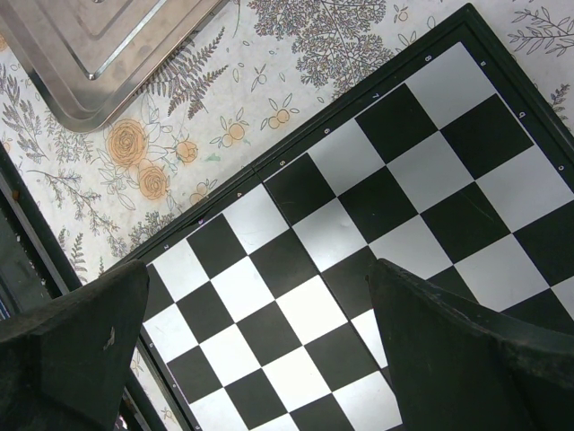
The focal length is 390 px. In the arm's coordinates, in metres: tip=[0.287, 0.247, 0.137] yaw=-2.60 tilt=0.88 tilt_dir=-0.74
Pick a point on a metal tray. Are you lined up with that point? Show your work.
Metal tray: at (91, 45)
Spot straight below the gripper: (315, 241)
Error right in the picture ~ -0.195 m
Error up in the picture ~ 0.159 m
Picture right, in the arm's axes = (cos(yaw), sin(yaw)) = (cos(-2.60), sin(-2.60)) = (-0.857, -0.516)
Picture up, in the arm's axes = (-sin(yaw), cos(yaw)) = (0.516, -0.857)
Move = error right * picture right + error up * picture up = -0.195 * (-0.857, -0.516) + 0.159 * (0.516, -0.857) = (0.249, -0.036) m
New position = tip + move = (0.287, 0.247) + (0.249, -0.036) = (0.536, 0.211) m
Distance to move = sqrt(0.249**2 + (-0.036)**2) = 0.252 m
Lined up (within 0.02 m)? 0.252 >= 0.02, so no
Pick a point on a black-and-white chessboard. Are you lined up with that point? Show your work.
Black-and-white chessboard: at (429, 180)
Spot straight below the gripper: (315, 241)
Error right in the picture ~ 0.068 m
Error up in the picture ~ 0.039 m
Picture right, in the arm's axes = (cos(yaw), sin(yaw)) = (cos(-2.60), sin(-2.60)) = (-0.857, -0.516)
Picture up, in the arm's axes = (-sin(yaw), cos(yaw)) = (0.516, -0.857)
Move = error right * picture right + error up * picture up = 0.068 * (-0.857, -0.516) + 0.039 * (0.516, -0.857) = (-0.038, -0.069) m
New position = tip + move = (0.287, 0.247) + (-0.038, -0.069) = (0.249, 0.178) m
Distance to move = sqrt((-0.038)**2 + (-0.069)**2) = 0.079 m
Lined up (within 0.02 m)? 0.079 >= 0.02, so no
